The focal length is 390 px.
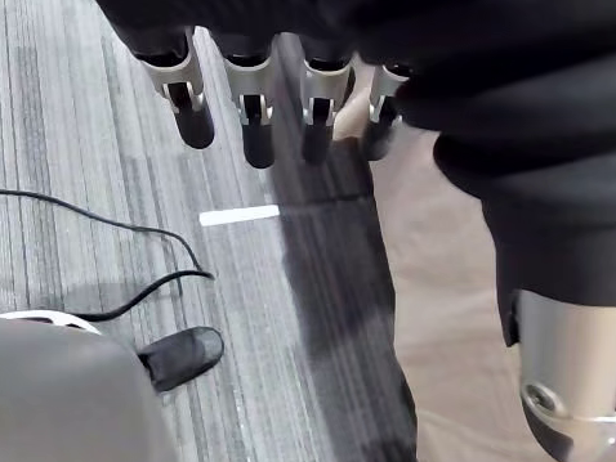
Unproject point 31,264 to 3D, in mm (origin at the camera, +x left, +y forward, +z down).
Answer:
(371, 557, 44)

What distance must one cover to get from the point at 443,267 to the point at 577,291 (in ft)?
0.979

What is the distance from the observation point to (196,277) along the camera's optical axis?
1.978 feet

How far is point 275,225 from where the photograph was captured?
2.126 feet

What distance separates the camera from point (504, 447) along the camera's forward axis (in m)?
0.321

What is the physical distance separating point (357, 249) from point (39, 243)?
0.464 m

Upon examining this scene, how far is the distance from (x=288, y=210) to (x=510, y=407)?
439 millimetres

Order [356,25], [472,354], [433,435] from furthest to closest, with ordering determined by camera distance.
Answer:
[433,435]
[472,354]
[356,25]

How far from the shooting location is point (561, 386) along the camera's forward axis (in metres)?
0.073

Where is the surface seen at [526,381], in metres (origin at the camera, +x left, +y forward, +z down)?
(-0.046, 0.080, 0.032)

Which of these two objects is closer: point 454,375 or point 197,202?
point 454,375

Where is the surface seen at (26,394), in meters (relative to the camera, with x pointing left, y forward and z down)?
(0.122, 0.181, 0.071)

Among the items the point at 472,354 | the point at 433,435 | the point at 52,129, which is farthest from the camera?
the point at 52,129

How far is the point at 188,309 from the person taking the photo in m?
0.590

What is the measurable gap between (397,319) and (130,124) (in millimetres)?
513

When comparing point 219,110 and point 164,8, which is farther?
point 219,110

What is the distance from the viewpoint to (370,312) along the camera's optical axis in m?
0.642

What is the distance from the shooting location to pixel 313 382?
602 mm

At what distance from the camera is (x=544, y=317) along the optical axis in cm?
6.8

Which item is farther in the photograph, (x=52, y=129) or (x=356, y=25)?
(x=52, y=129)

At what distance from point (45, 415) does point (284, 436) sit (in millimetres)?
455

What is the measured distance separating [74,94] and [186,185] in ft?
0.740

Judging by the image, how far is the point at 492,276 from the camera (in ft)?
0.978
